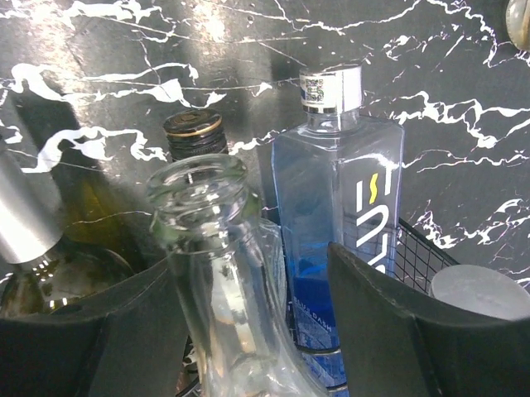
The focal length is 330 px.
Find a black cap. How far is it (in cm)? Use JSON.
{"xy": [194, 131], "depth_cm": 15.0}
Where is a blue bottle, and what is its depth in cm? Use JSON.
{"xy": [337, 163], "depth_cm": 16.8}
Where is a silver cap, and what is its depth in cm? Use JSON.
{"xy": [332, 88], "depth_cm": 16.3}
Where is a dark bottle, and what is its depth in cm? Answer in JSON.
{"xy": [58, 270], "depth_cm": 17.6}
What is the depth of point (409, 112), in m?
0.254
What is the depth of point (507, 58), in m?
0.253
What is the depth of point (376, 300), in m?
0.081
